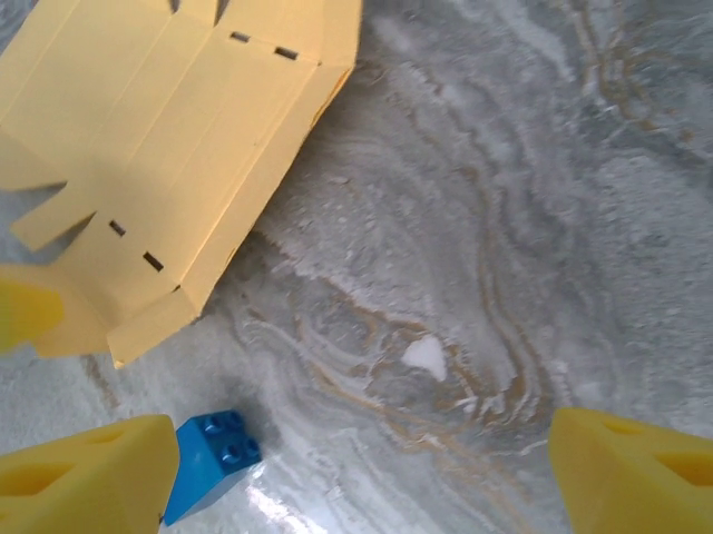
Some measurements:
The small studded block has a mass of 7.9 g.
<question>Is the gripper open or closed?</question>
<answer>It is open.</answer>
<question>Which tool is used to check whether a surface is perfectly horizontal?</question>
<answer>A spirit level.</answer>
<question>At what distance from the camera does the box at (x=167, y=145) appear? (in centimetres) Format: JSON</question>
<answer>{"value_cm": 27.7}</answer>
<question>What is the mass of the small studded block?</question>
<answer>The mass of the small studded block is 7.9 g.</answer>
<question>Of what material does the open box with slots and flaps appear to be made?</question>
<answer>The open box appears to be made of cardboard.</answer>
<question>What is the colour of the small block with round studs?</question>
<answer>The small block with round studs is blue.</answer>
